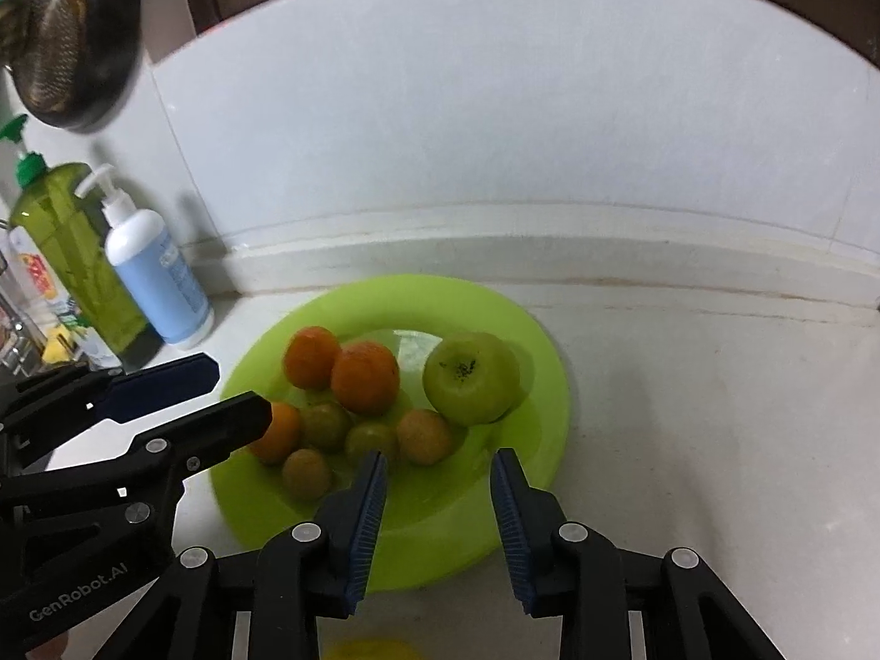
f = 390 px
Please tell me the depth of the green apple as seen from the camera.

Roughly 7.2in.

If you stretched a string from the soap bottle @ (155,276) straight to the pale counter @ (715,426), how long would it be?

Roughly 16.5in.

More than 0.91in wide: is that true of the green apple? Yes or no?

Yes.

